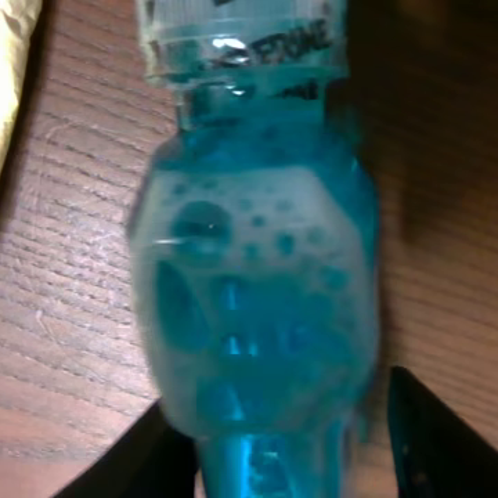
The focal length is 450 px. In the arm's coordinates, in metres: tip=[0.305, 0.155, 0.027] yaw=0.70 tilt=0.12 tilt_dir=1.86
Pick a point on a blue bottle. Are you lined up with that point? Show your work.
Blue bottle: at (252, 226)
Spot straight below the gripper: (275, 325)
Error right in the image ≈ -0.005 m
Error up in the image ≈ 0.047 m
Image right, in the arm's axes = (cos(yaw), sin(yaw)) = (cos(0.70), sin(0.70)) = (0.765, 0.644)
Image up, in the arm's axes = (-sin(yaw), cos(yaw)) = (-0.644, 0.765)
Move = error right · image right + error up · image up = -0.005 · (0.765, 0.644) + 0.047 · (-0.644, 0.765) = (-0.034, 0.033) m
New position = tip + move = (0.305, 0.155) + (-0.034, 0.033) = (0.271, 0.188) m
Length of the move = √((-0.034)² + 0.033²) = 0.047 m
Lined up (within 0.02 m)? 0.047 ≥ 0.02, so no
